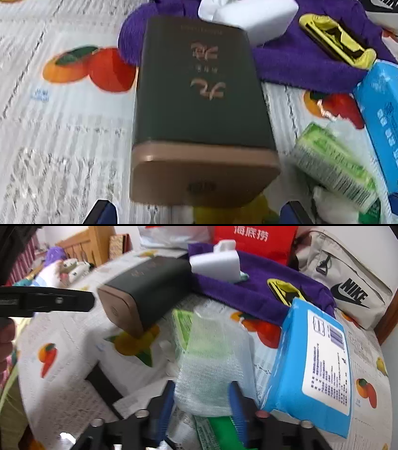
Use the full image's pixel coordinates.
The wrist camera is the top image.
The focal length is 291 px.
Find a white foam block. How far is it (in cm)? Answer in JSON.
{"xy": [260, 15], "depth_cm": 23.7}
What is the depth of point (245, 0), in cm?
24.0
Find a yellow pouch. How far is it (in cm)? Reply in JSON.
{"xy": [340, 39], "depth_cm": 34.1}
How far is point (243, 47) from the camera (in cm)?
19.9
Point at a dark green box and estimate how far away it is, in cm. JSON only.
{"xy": [199, 101], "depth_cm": 16.0}
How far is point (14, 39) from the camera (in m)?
0.235
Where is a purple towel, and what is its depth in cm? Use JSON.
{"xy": [303, 58], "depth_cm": 25.7}
